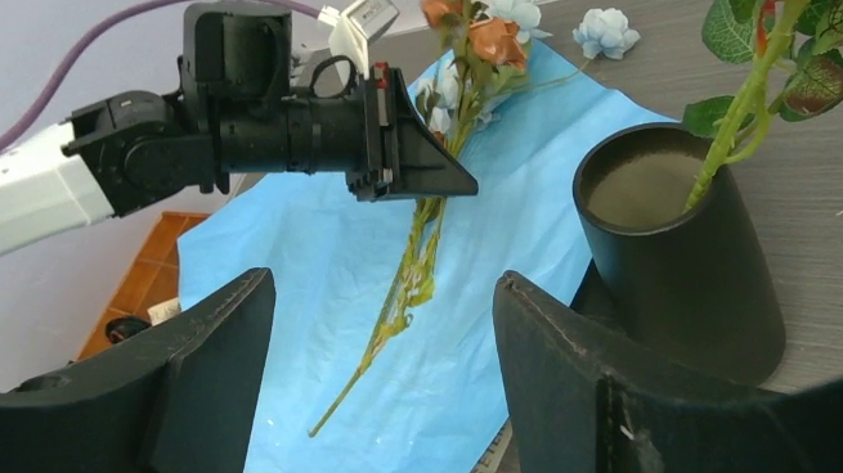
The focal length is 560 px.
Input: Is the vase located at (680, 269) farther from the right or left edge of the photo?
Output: left
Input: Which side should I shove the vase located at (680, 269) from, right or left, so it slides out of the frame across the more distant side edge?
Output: right
